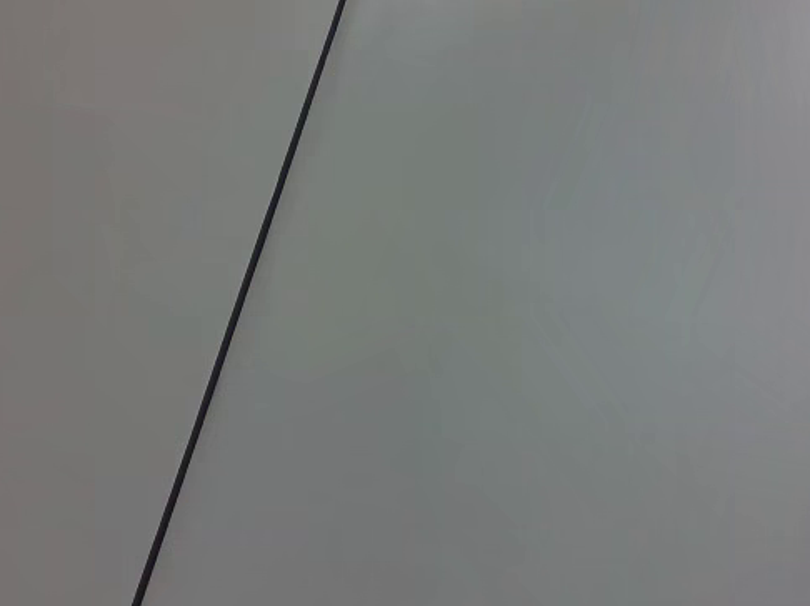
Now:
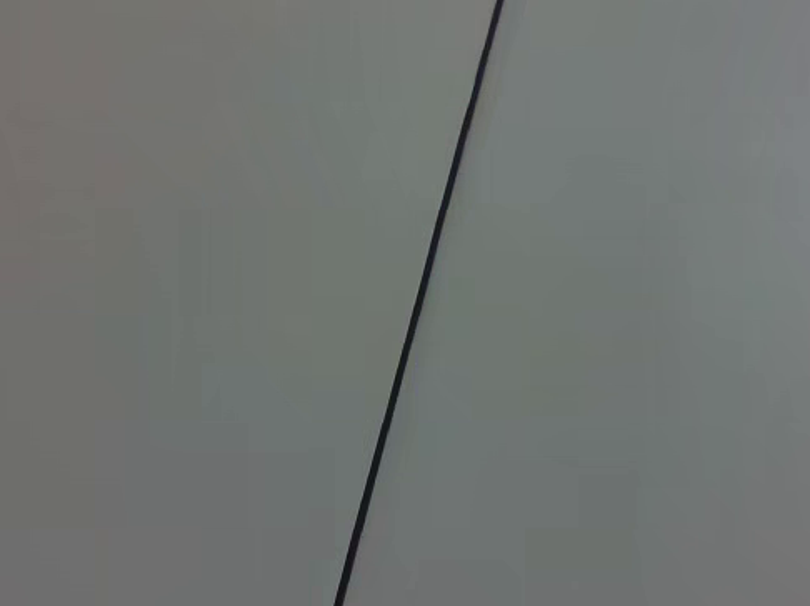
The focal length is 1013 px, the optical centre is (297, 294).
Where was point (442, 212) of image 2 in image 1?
[242, 306]
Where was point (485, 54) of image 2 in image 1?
[296, 153]
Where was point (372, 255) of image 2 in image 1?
[167, 345]
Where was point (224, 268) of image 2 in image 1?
[5, 350]
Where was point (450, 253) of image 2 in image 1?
[248, 348]
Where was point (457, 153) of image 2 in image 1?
[262, 248]
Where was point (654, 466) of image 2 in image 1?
[432, 576]
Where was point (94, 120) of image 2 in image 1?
out of view
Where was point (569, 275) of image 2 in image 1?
[362, 378]
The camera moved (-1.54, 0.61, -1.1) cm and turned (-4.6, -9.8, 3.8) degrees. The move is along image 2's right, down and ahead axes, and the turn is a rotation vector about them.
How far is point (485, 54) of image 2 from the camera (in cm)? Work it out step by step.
Same point in image 1: (296, 153)
Lens distortion: small
Without the rotation = (296, 153) rotated by (4.6, 9.8, -3.8) degrees = (460, 61)
Parallax in x = 460 - 485 = -25 px
Pixels from centre = 460 - 297 = 163 px
Depth = (focal length × move right - pixels from centre × move ahead) / parallax = (1013 × (-1.54) - 163 × (-1.1)) / (-25) = (-1560.02 - (-179.3)) / (-25) = -1380.72 / (-25) = 55.2 cm
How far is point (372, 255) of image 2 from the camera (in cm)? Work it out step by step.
Same point in image 1: (167, 345)
Lens distortion: small
Without the rotation = (167, 345) rotated by (4.6, 9.8, -3.8) degrees = (342, 266)
Parallax in x = 342 - 372 = -30 px
Pixels from centre = 342 - 297 = 45 px
Depth = (focal length × move right - pixels from centre × move ahead) / parallax = (1013 × (-1.54) - 45 × (-1.1)) / (-30) = (-1560.02 - (-49.5)) / (-30) = -1510.52 / (-30) = 50.4 cm
